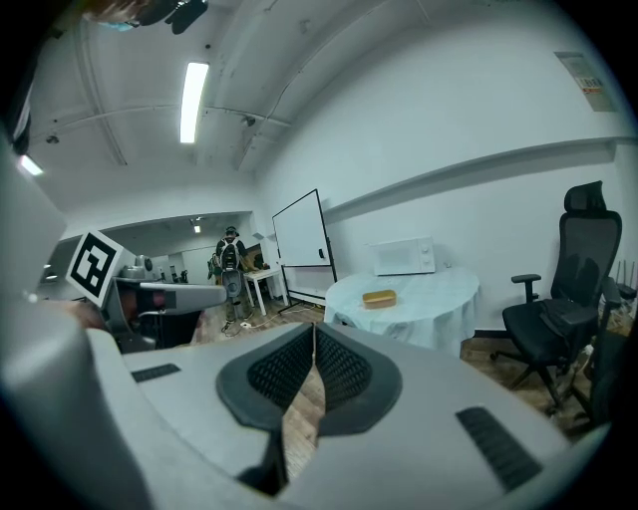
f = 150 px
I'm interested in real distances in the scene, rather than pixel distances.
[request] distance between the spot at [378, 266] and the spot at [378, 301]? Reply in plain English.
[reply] Roughly 51.1 cm.
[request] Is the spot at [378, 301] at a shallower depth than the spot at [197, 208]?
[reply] Yes
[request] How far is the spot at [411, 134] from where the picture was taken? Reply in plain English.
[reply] Estimated at 91.4 cm.
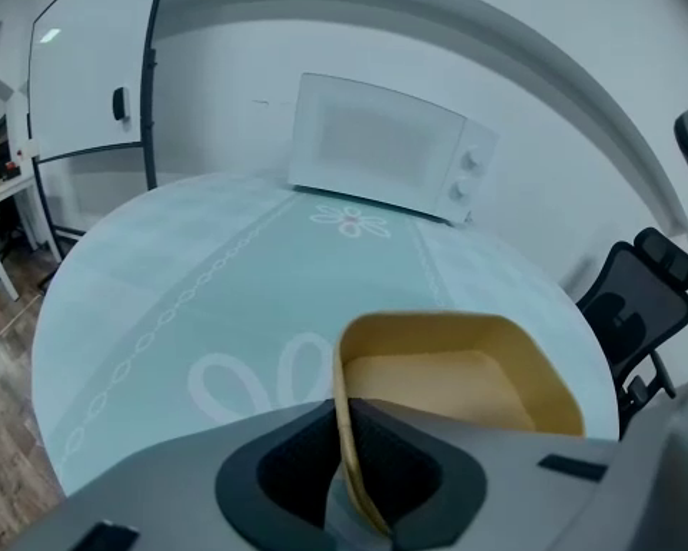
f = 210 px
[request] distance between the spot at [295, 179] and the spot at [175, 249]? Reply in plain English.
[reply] Roughly 32.8 cm.
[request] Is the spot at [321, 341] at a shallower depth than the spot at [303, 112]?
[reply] Yes
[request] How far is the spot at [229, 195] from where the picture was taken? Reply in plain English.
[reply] Estimated at 39.4 cm.
